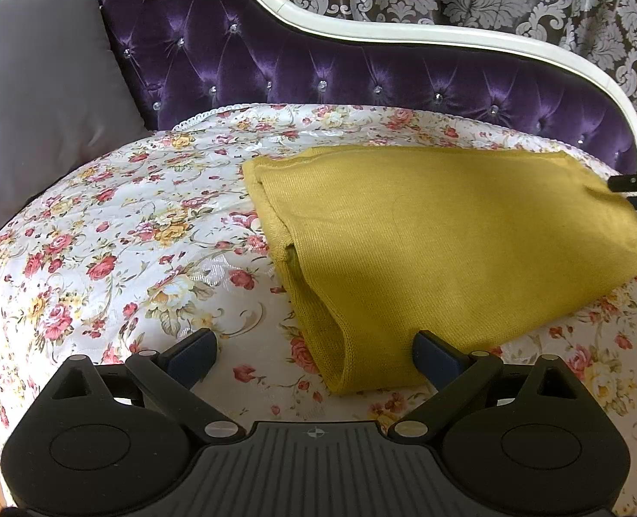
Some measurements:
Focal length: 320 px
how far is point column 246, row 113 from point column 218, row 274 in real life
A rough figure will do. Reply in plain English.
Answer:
My estimate is 13 inches.
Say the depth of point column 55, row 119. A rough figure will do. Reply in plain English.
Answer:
Approximately 10 inches.
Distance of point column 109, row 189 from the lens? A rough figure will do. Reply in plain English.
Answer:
I'd say 10 inches.
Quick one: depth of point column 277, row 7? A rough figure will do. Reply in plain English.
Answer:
It's 17 inches away.
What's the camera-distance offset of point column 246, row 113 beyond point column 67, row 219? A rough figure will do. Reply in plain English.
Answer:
8 inches behind.
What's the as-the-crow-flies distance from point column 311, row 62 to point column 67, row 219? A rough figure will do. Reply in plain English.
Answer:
Just about 17 inches.
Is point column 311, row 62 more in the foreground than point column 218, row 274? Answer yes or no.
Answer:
No.
